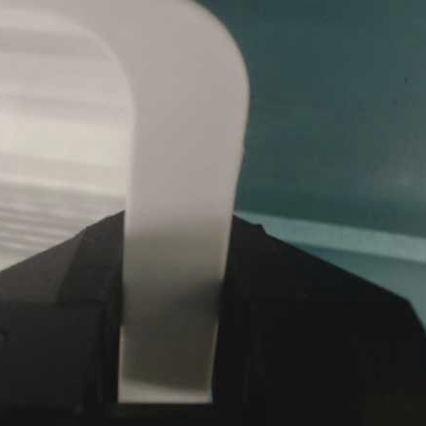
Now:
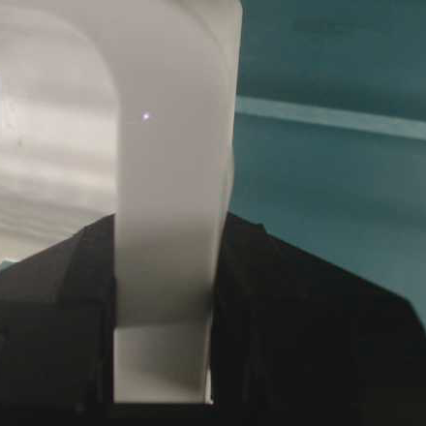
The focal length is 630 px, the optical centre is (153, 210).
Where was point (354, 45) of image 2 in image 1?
[279, 127]
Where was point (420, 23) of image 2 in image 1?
[376, 96]
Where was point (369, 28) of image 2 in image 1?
[300, 102]
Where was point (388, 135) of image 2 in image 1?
[332, 249]
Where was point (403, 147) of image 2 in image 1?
[353, 266]
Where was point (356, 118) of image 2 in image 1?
[285, 227]
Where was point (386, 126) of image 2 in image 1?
[329, 238]
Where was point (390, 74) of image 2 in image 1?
[333, 167]
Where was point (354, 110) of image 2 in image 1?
[282, 217]
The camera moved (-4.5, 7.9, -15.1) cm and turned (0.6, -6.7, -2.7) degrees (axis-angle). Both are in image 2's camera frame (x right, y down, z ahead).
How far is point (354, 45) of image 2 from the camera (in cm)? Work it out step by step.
Same point in image 1: (279, 127)
Lens distortion: small
Corrected for the turn = (279, 127) rotated by (-0.6, 6.7, 2.7) degrees = (361, 139)
Shift in y = 139 - 45 = 94 px
Pixels from centre = 139 - 210 = -71 px
Depth = (focal length * move down - pixels from centre * move ahead) / shift = (630 * 7.9 - (-71) * (-15.1)) / 94 = (4977 - 1072.1) / 94 = 3904.9 / 94 = 41.5 cm
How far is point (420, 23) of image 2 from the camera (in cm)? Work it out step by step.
Same point in image 1: (376, 96)
Lens distortion: small
Corrected for the turn = (376, 96) rotated by (-0.6, 6.7, 2.7) degrees = (468, 110)
Shift in y = 110 - 23 = 87 px
Pixels from centre = 110 - 210 = -100 px
Depth = (focal length * move down - pixels from centre * move ahead) / shift = (630 * 7.9 - (-100) * (-15.1)) / 87 = (4977 - 1510) / 87 = 3467 / 87 = 39.9 cm
